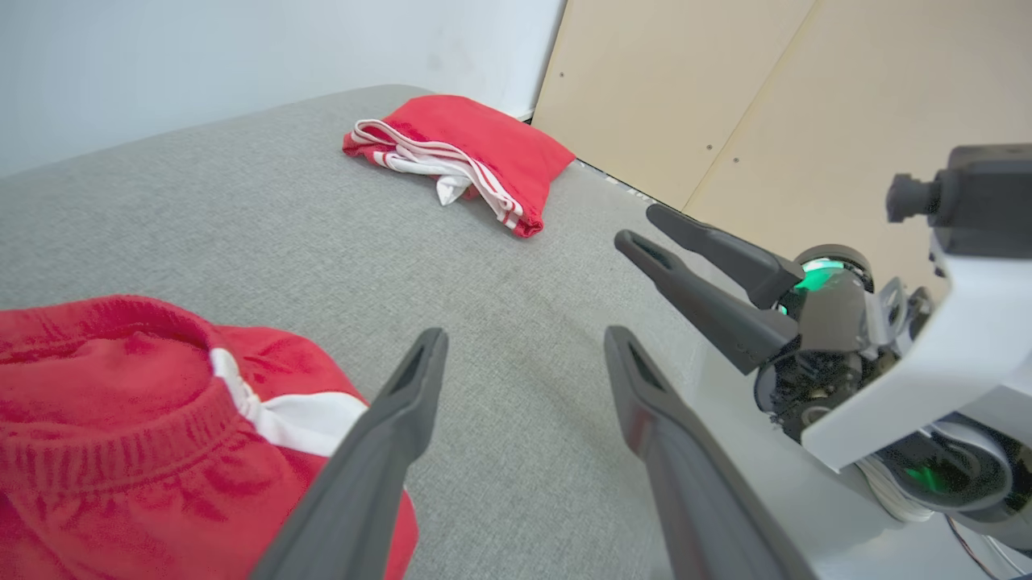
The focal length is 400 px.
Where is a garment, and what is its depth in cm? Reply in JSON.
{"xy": [446, 138], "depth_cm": 35.0}
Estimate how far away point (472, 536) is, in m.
0.165
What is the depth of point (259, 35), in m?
0.499
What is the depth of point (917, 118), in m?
0.907
